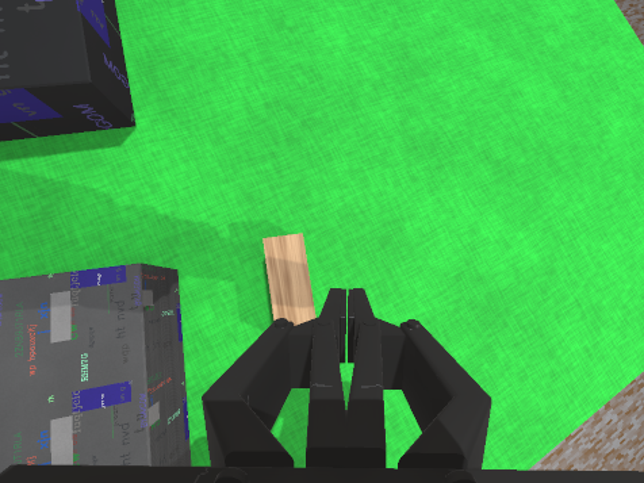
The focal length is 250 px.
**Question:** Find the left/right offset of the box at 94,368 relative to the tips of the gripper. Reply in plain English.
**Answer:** 11.8 centimetres left, approximately.

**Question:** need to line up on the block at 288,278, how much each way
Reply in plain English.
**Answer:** 3.5 centimetres left and 1.0 centimetres up should do it.

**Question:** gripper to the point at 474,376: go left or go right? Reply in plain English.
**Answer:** I'd say right.

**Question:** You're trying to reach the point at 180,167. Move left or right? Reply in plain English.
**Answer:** The point at 180,167? left.

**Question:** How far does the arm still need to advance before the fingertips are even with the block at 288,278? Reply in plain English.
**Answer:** Around 1.9 centimetres forward.

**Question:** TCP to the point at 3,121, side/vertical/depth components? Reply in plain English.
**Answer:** Move 20.1 centimetres left, 10.1 centimetres up and 3.3 centimetres forward.

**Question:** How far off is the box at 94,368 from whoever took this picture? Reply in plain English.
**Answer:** 11.5 centimetres, roughly.

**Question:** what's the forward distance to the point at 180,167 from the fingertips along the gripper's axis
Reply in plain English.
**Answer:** It's 5.8 centimetres.

